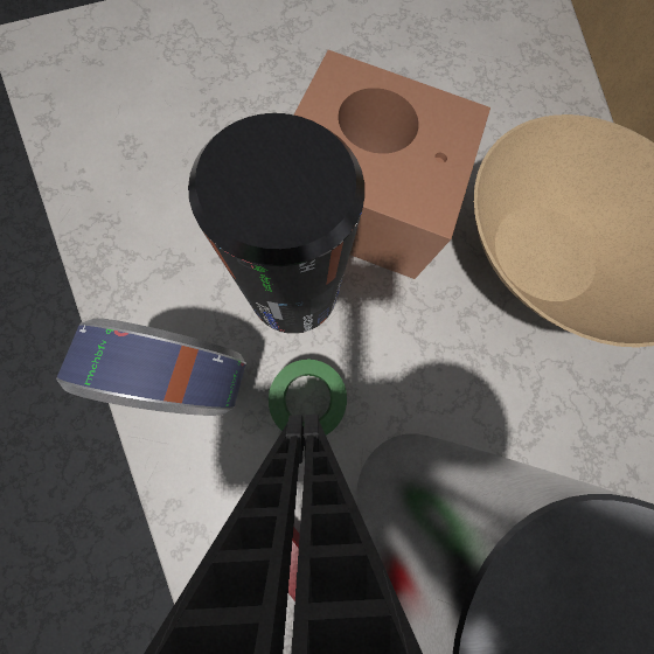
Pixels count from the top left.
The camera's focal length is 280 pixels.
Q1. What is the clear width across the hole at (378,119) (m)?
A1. 0.054

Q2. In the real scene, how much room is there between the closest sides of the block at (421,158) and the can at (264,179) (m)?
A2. 0.015

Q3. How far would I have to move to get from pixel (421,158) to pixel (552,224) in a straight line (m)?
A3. 0.145

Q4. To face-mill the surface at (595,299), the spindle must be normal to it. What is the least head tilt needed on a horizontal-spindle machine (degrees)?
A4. 47

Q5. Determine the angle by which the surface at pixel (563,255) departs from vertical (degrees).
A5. 90

